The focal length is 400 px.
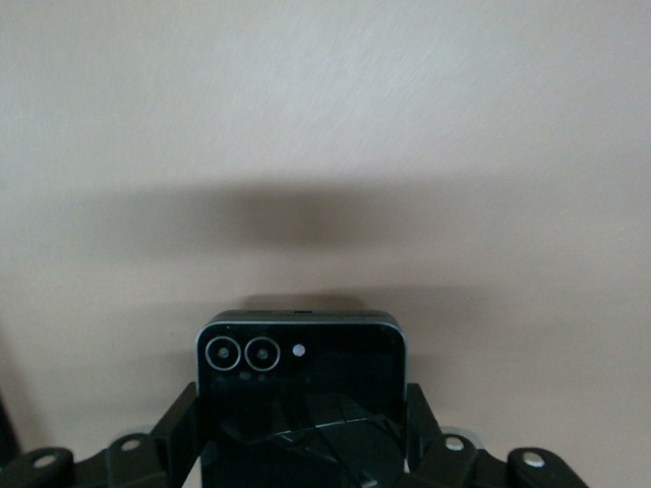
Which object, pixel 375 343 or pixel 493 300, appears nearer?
pixel 375 343

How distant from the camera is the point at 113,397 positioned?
0.18 meters

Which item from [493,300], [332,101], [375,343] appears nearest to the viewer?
[375,343]

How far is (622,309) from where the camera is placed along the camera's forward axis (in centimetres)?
17.7

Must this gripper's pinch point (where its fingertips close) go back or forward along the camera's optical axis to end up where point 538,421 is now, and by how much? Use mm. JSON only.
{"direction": "forward", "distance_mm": 27}

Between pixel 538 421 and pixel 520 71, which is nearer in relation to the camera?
pixel 520 71

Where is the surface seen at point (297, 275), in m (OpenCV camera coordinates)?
(-0.013, 0.011, 0.171)

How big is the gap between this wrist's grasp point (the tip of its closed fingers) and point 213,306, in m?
0.06

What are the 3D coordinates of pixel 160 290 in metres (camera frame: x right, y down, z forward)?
(-0.074, 0.018, 0.172)

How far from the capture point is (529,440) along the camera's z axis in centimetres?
19.4

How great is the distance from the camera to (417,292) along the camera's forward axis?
17.4 cm

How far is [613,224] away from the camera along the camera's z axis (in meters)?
0.17

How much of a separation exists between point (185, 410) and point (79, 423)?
0.10 m

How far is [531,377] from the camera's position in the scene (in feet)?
0.61

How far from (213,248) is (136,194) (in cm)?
3.8

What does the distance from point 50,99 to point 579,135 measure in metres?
0.21

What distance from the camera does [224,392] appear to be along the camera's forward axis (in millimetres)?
132

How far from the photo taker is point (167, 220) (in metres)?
0.16

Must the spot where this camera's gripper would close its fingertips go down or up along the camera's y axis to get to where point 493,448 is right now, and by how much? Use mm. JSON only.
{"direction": "down", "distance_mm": 38}

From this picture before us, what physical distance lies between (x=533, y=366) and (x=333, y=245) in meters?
0.11

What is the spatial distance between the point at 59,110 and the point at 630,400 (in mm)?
284

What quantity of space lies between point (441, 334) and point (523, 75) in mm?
113

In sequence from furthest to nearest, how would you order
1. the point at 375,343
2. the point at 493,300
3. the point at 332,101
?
the point at 493,300 > the point at 332,101 > the point at 375,343

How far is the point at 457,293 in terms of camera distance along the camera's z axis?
0.571ft

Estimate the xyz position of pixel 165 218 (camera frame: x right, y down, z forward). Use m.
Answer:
(-0.068, -0.013, 0.164)

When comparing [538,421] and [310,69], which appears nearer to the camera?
[310,69]

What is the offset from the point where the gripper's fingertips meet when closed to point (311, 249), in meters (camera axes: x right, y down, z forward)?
(0.003, -0.062, 0.004)
